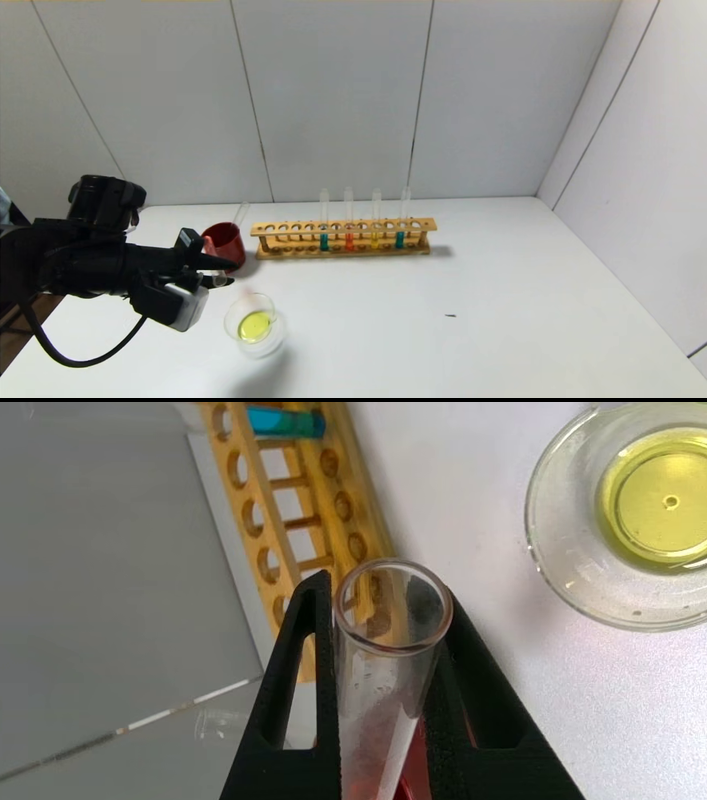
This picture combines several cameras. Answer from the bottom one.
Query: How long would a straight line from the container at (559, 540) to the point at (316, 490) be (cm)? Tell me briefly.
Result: Roughly 16.8 cm.
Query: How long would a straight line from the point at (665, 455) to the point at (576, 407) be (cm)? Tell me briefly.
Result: Roughly 4.4 cm.
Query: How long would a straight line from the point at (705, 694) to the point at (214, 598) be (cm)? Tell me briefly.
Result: Roughly 38.3 cm.
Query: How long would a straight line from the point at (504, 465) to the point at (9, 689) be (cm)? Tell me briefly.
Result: Roughly 37.0 cm.
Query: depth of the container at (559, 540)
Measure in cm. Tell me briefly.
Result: About 25.5 cm from the camera.
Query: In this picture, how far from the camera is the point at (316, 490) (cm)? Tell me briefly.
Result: The point at (316, 490) sits about 35.6 cm away.
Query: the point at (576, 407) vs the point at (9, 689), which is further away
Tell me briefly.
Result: I'd go with the point at (9, 689).
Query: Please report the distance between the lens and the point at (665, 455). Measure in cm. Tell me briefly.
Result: Close to 21.5 cm.
